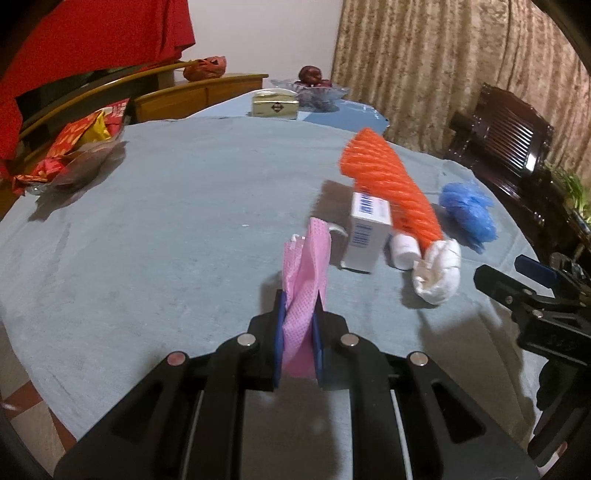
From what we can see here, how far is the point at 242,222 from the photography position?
0.759 feet

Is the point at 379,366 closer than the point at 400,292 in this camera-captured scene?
Yes

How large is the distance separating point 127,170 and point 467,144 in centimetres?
151.8

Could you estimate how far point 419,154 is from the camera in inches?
16.86

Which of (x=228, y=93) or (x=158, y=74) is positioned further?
(x=228, y=93)

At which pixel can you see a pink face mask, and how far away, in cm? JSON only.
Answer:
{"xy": [306, 288], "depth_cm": 11.3}

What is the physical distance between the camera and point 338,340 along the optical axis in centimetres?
7.5

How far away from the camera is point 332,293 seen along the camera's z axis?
181 mm

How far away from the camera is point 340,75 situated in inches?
75.80

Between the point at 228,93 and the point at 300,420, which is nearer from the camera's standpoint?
the point at 300,420

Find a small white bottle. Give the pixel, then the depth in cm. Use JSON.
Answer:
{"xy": [404, 251], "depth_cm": 19.1}

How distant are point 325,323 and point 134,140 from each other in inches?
23.99

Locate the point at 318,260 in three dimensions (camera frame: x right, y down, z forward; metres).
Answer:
(0.011, 0.010, 0.124)

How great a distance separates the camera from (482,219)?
0.690 ft

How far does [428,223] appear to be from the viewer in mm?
191

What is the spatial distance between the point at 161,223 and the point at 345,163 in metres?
0.202

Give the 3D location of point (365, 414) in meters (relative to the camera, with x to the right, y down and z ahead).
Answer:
(0.017, 0.043, 0.043)

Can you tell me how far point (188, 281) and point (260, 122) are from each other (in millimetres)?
428

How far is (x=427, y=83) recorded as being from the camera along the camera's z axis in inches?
55.39
